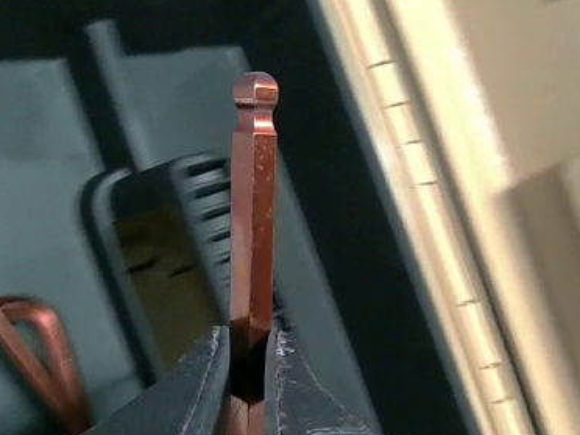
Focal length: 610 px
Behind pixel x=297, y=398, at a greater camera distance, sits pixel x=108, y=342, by 11.7cm.
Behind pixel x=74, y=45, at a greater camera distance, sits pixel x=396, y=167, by 5.4cm.
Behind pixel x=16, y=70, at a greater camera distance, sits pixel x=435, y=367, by 5.3cm.
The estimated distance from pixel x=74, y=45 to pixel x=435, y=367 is 20.0cm.
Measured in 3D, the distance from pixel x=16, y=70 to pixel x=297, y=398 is 17.9cm.
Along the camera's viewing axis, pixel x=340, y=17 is 28.5cm out.
